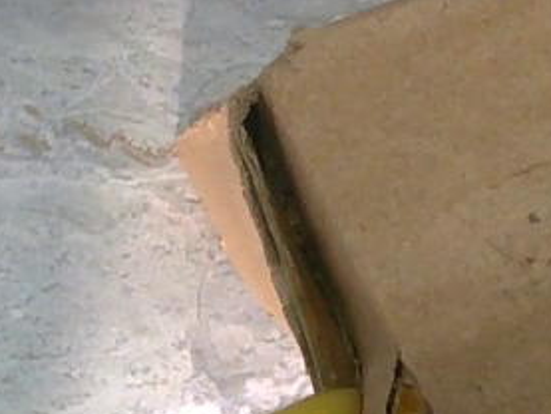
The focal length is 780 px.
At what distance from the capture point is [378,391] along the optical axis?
8.3 centimetres

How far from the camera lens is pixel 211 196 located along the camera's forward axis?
0.770 feet

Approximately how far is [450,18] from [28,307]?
185 mm

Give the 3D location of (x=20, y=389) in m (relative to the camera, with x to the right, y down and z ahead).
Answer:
(-0.075, 0.053, 0.243)

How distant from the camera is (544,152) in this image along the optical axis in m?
0.083

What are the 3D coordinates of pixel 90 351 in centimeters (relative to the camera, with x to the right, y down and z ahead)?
(-5.5, 4.3, 24.5)

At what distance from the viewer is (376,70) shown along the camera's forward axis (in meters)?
0.087

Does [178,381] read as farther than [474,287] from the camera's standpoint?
Yes

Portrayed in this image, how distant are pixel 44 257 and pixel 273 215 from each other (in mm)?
155

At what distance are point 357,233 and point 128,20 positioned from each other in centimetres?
17.2

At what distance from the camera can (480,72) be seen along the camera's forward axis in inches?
3.42

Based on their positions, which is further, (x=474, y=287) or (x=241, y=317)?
(x=241, y=317)

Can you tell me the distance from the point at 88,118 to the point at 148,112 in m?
0.017

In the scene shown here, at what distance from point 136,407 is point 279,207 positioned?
0.167 meters

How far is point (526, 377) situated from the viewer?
0.248 ft

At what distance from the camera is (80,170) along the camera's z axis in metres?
0.238

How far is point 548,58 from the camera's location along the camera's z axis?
3.43 inches

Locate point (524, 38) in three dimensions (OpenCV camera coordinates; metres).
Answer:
(0.029, -0.020, 0.088)

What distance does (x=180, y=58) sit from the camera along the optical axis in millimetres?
239
